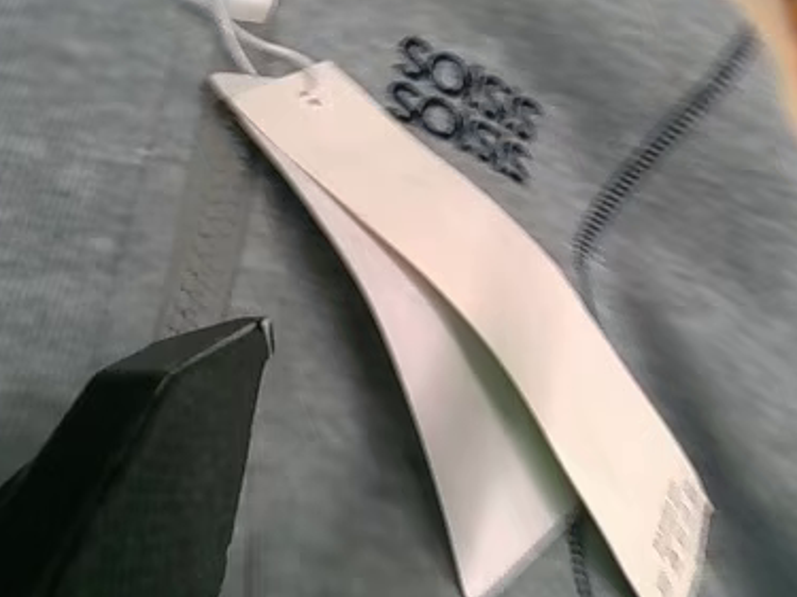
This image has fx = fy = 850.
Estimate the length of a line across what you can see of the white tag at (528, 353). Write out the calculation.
Actual size ≈ 13.9 cm
Edges: (298, 73), (700, 562)
Size in pixels = √((700 − 298)² + (562 − 73)²) = 633 px
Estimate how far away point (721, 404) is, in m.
0.215
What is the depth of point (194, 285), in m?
0.139
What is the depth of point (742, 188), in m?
0.237
